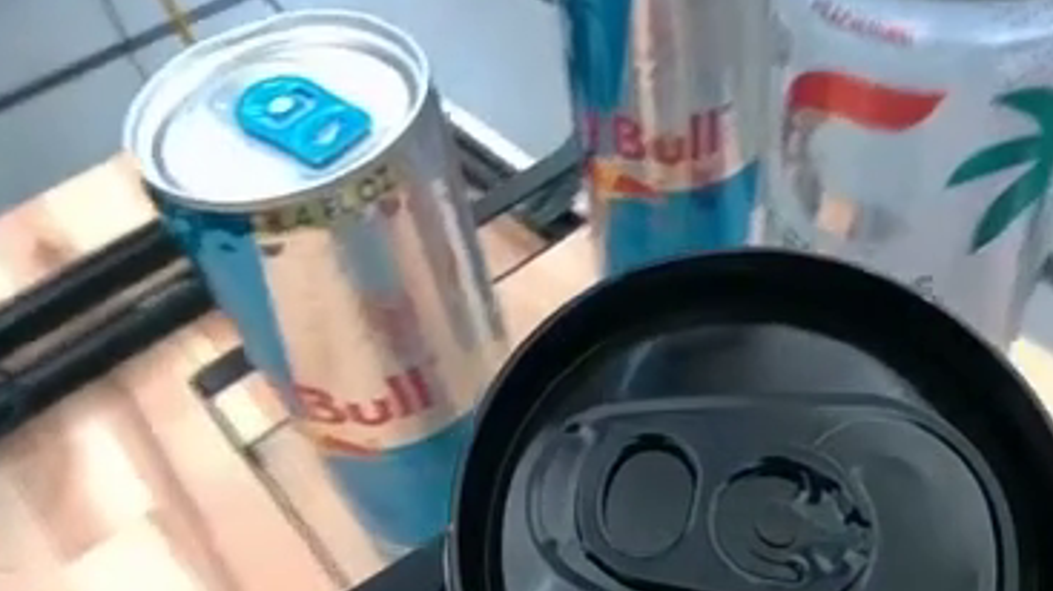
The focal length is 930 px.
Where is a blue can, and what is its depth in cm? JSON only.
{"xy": [291, 144], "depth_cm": 15.3}
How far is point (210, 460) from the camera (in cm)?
46.3
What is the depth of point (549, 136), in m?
1.94
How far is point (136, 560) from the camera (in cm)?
43.0
